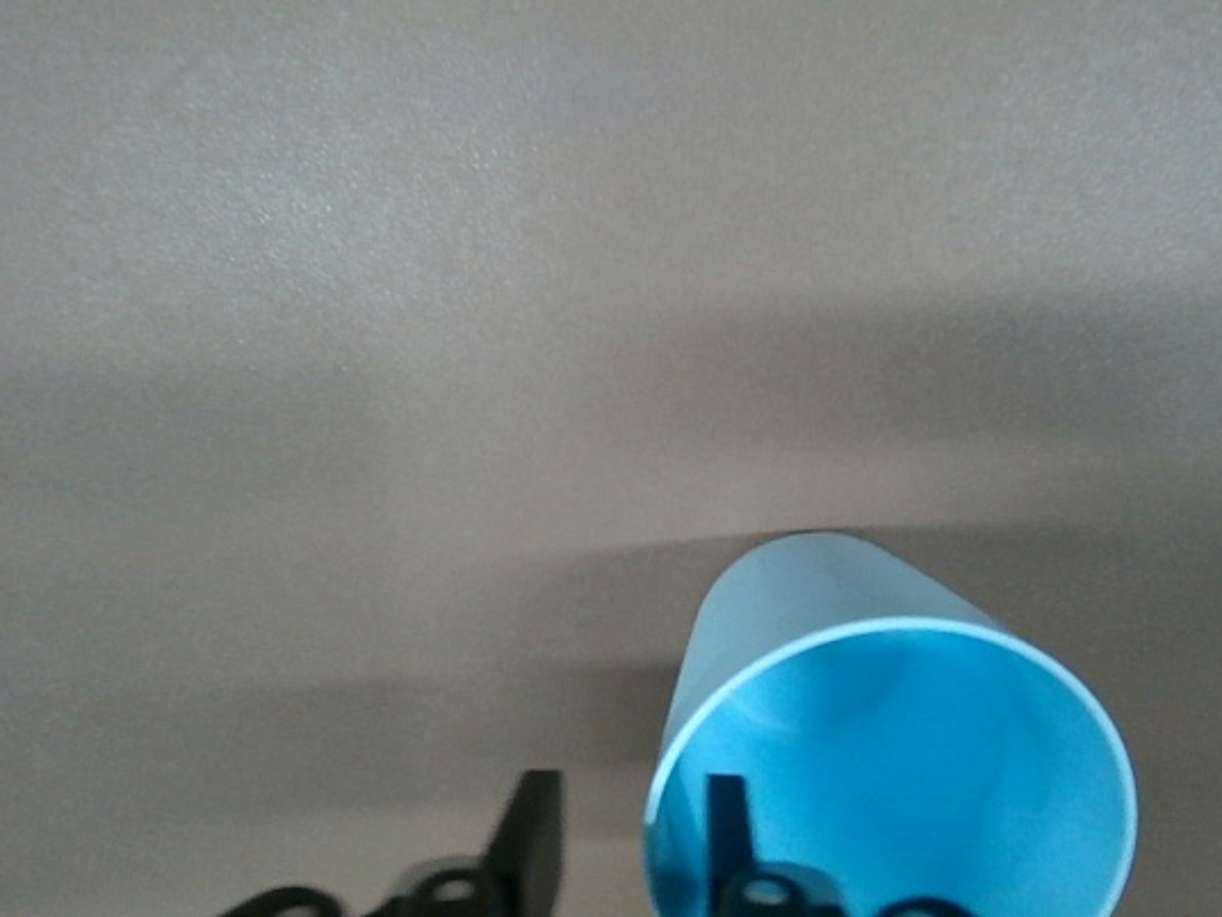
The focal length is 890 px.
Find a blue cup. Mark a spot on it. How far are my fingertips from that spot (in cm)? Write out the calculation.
Where the fingertips would meet: at (631, 857), depth ~ 16.4 cm
Blue cup: at (919, 753), depth ~ 19.4 cm
Forward = object depth - fingertip depth = 19.4 - 16.4 = 3.0 cm
Right of the fingertips ~ 6.2 cm
Down from the fingertips ~ -1.2 cm
Straight-line distance = sqrt(forward**2 + right**2 + down**2) = sqrt(3.0**2 + 6.2**2 + (-1.2)**2) = 7.0 cm
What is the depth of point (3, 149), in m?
0.186
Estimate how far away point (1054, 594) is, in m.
0.214
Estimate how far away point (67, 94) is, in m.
0.183
